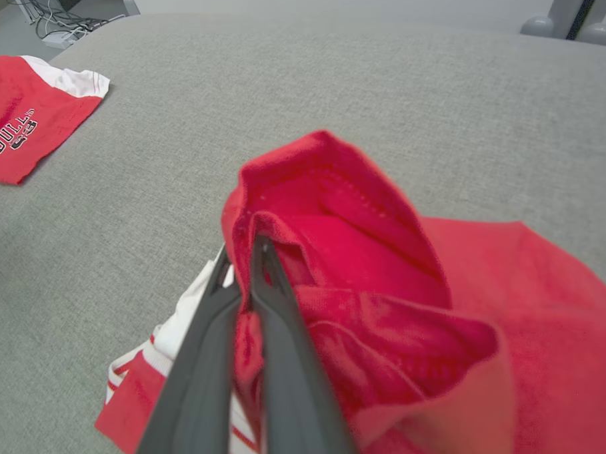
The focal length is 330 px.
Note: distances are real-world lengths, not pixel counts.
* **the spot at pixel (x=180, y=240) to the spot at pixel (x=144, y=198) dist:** 2.1 inches
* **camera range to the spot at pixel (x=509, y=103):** 8.8 inches
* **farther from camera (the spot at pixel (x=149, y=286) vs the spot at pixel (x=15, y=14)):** the spot at pixel (x=15, y=14)
